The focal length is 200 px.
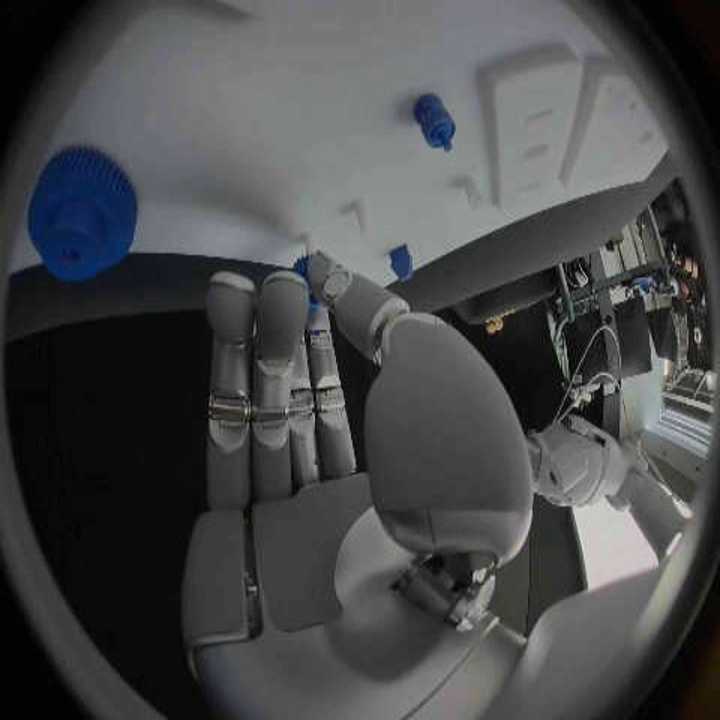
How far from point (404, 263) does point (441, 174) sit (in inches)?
3.14

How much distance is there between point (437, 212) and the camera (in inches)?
5.25

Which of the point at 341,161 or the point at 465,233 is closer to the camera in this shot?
the point at 341,161

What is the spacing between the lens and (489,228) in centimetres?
16.5

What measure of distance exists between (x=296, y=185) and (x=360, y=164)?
0.034 m

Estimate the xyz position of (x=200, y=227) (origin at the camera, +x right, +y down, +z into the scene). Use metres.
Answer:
(-0.086, -0.060, 0.084)

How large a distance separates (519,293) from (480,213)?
43.04 inches

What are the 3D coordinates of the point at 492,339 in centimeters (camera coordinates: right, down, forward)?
(162.9, -20.2, 205.3)

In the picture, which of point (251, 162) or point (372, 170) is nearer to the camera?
point (251, 162)

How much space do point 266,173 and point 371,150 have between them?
0.165 ft

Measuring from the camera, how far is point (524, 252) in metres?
0.254

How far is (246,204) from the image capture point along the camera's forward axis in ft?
0.281

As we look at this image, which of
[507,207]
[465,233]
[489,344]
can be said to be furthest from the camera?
[489,344]

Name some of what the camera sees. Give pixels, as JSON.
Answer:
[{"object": "blue peg", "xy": [432, 122]}, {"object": "blue gear", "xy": [83, 210]}]

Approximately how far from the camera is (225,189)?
0.236 feet

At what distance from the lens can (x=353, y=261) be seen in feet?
0.599

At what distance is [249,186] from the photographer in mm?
77

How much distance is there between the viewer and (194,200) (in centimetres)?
6.8
